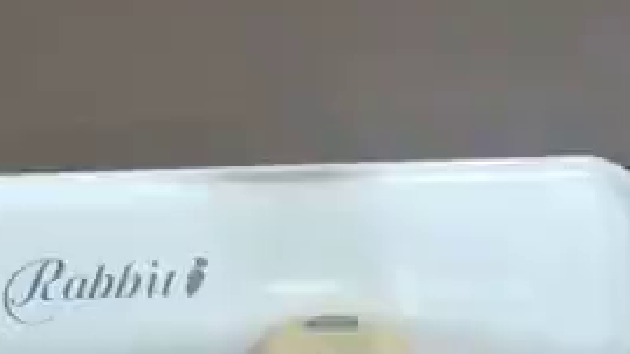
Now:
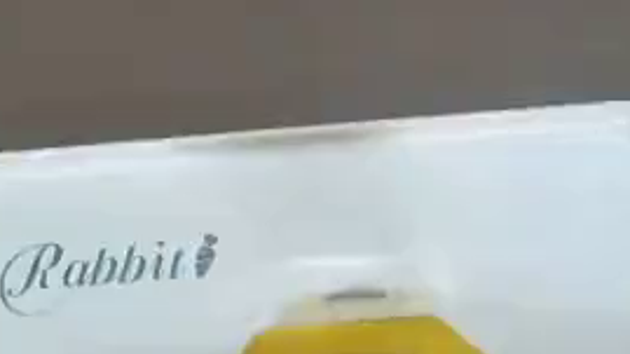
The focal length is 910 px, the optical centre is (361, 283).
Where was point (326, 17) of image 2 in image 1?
[316, 64]
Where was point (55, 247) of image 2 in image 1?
[57, 262]
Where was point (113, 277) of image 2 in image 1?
[110, 292]
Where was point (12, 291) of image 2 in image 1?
[16, 301]
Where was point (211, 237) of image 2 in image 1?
[202, 260]
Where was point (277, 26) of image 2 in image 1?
[270, 70]
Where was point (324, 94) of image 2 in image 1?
[310, 134]
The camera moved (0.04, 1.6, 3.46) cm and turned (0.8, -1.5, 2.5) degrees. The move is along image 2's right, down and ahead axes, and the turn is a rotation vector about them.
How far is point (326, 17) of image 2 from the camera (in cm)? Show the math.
Match in image 1: (316, 64)
Lens distortion: small
Without the rotation = (316, 64) rotated by (-0.8, 1.5, -2.5) degrees = (331, 79)
Disparity in y = 79 − 17 = 62 px
Pixels from centre = 79 − 283 = -204 px
Depth = (focal length × move down − pixels from centre × move ahead) / disparity = (910 × 1.6 − (-204) × 3.46) / 62 = (1456 − (-705.84)) / 62 = 2161.84 / 62 = 34.9 cm
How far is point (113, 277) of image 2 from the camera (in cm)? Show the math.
Match in image 1: (110, 292)
Lens distortion: small
Without the rotation = (110, 292) rotated by (-0.8, 1.5, -2.5) degrees = (136, 315)
Disparity in y = 315 − 277 = 38 px
Pixels from centre = 315 − 283 = 32 px
Depth = (focal length × move down − pixels from centre × move ahead) / disparity = (910 × 1.6 − 32 × 3.46) / 38 = (1456 − 110.72) / 38 = 1345.28 / 38 = 35.4 cm
